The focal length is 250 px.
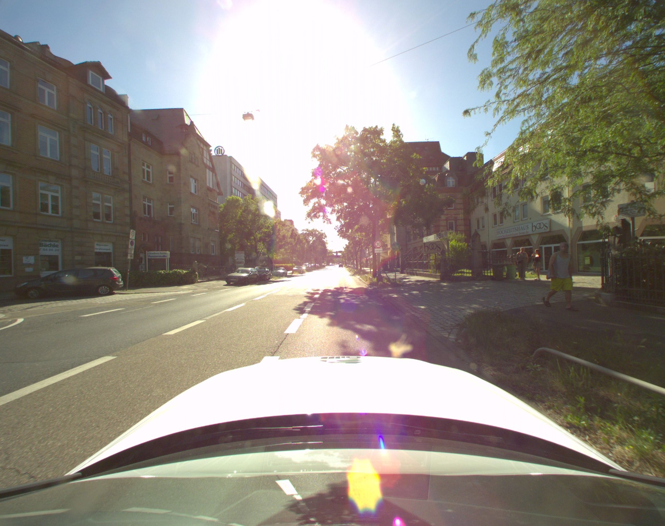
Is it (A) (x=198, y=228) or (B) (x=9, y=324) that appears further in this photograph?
(A) (x=198, y=228)

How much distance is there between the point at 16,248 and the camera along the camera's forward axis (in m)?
15.9

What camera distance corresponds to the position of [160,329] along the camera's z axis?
20.4 feet

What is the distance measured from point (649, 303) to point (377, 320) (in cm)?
607

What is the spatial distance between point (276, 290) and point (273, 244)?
61.0 feet

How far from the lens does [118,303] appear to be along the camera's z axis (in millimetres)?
12422

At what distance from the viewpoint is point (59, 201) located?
18.1 meters

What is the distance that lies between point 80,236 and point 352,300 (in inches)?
867

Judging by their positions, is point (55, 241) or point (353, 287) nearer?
point (353, 287)

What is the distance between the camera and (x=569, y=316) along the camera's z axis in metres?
5.73

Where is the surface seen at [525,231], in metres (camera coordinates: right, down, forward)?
(17.85, -2.78, 23.64)

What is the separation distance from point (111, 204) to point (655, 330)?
3055 cm

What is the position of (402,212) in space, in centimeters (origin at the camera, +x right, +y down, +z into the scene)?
(419, -313, 1599)

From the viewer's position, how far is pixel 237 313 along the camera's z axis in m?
8.36

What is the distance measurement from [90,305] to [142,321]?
6.91m

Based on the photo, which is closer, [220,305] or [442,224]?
[220,305]

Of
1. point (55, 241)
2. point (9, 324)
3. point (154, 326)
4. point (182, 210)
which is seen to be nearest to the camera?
point (154, 326)

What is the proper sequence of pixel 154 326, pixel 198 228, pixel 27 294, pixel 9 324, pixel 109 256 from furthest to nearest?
pixel 198 228 > pixel 109 256 > pixel 27 294 > pixel 9 324 > pixel 154 326

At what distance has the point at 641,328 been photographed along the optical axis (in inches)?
180

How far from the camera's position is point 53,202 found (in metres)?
18.1

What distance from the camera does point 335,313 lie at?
787cm

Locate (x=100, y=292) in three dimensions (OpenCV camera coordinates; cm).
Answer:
(-1387, 182, 1457)

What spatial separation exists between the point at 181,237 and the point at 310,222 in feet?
47.7
